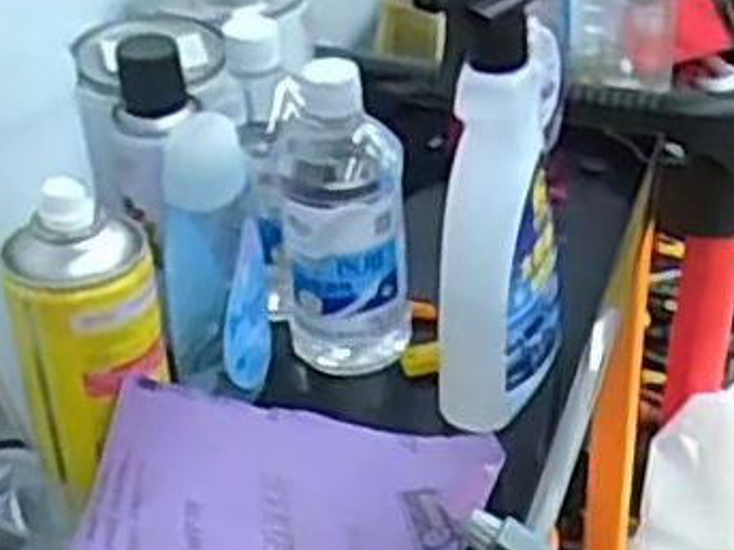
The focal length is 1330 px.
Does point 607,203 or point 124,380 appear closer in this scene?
point 124,380

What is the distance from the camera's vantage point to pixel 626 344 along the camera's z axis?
117.5 centimetres

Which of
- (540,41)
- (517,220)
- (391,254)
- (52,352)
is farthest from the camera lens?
(540,41)

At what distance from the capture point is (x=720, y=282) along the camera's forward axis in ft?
4.683

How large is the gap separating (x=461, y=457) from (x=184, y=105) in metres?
0.232

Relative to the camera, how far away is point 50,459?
613 millimetres

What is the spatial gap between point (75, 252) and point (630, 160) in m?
0.451

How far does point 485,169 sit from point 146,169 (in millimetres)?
183

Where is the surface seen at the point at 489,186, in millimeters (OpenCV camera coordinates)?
(59, -42, 636)

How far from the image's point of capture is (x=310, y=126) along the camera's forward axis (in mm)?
703

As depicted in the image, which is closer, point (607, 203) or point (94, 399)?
point (94, 399)

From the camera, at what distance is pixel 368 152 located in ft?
2.329

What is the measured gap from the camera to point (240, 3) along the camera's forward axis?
0.828m

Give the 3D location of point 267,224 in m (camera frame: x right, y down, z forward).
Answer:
(-0.055, -0.028, 0.754)

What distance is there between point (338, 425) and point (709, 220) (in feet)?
1.834

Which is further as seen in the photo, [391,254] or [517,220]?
[391,254]

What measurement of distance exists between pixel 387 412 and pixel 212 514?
0.170 metres

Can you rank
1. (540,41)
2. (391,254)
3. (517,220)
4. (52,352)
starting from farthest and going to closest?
1. (540,41)
2. (391,254)
3. (517,220)
4. (52,352)

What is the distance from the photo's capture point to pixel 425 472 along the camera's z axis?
2.239ft

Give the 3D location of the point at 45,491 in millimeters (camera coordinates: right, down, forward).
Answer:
(-146, 99, 620)

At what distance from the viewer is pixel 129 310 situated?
0.573 m

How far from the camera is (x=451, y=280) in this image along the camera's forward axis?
2.229 ft

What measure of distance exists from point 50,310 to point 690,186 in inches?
25.62
